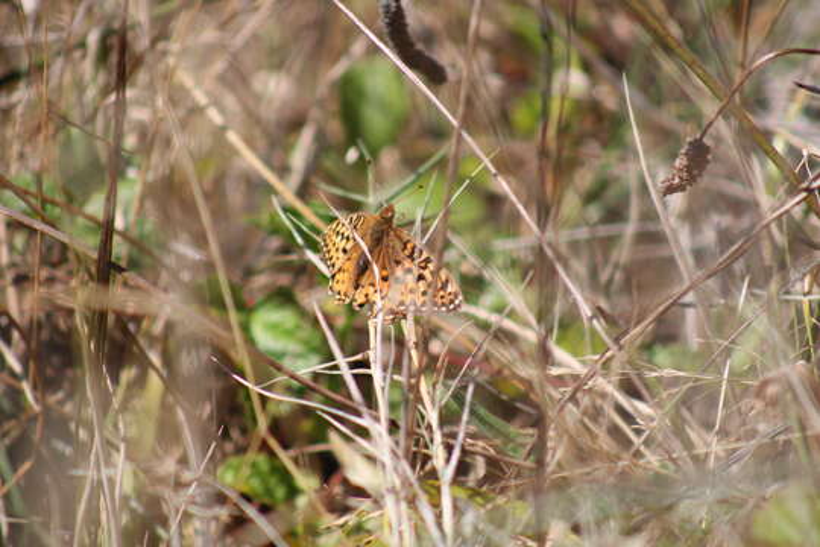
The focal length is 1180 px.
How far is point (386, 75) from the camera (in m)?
0.559
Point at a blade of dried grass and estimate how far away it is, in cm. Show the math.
Pixel: (696, 281)
Opposite edges: (559, 403), (817, 178)
Apparent span = √((817 − 559)² + (403 − 178)²) = 342 px
True span ≈ 9.7 cm
Depth = focal length × true span / apparent span = 1180 × 9.7 / 342 = 33.5 cm
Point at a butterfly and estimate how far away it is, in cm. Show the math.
Pixel: (389, 269)
Opposite edges: (324, 233), (457, 309)
Apparent span = √((457 − 324)² + (309 − 233)²) = 153 px
True span ≈ 5.2 cm
Depth = focal length × true span / apparent span = 1180 × 5.2 / 153 = 40.1 cm
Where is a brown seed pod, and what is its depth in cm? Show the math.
Pixel: (687, 167)
Opposite edges: (667, 195), (703, 142)
Apparent span = √((703 − 667)² + (195 − 142)²) = 64 px
True span ≈ 1.9 cm
Depth = focal length × true span / apparent span = 1180 × 1.9 / 64 = 35.0 cm
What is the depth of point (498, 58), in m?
0.631
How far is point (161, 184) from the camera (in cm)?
45.0
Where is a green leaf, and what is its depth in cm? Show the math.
Pixel: (374, 102)
Opposite edges: (371, 58), (377, 154)
Apparent span = √((377 − 371)² + (154 − 58)²) = 96 px
True span ≈ 4.5 cm
Depth = focal length × true span / apparent span = 1180 × 4.5 / 96 = 55.3 cm
